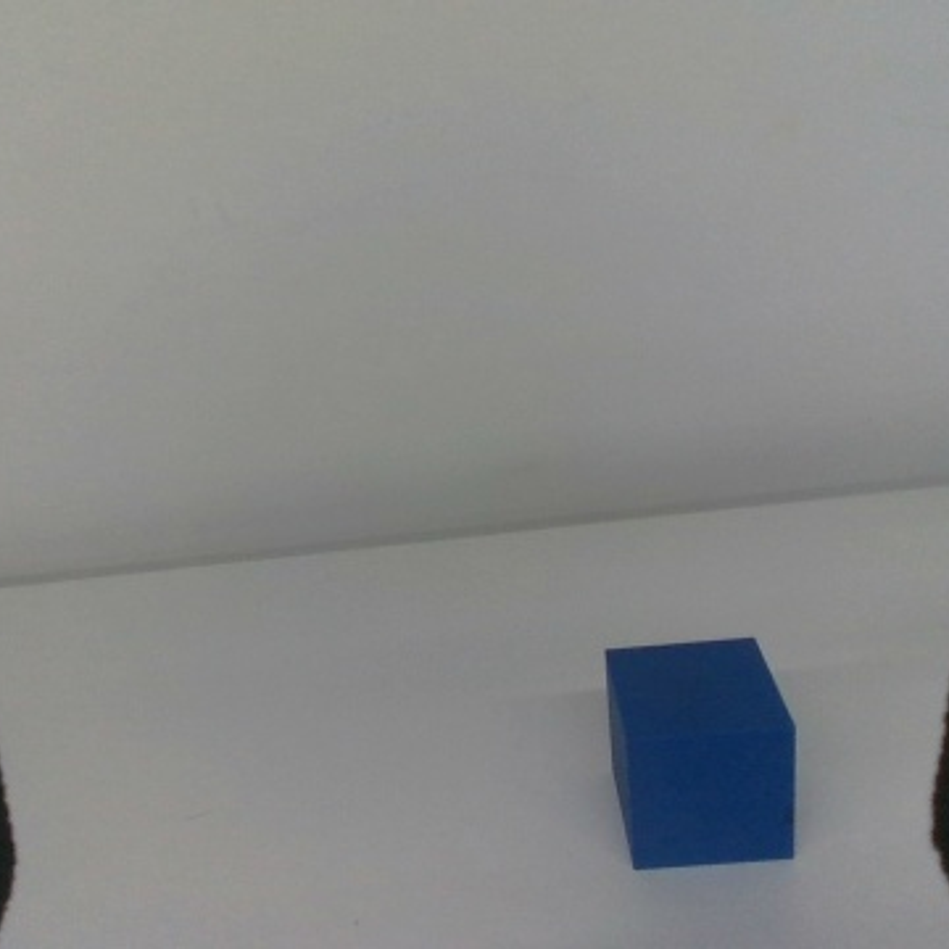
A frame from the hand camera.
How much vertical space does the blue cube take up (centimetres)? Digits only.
5.2
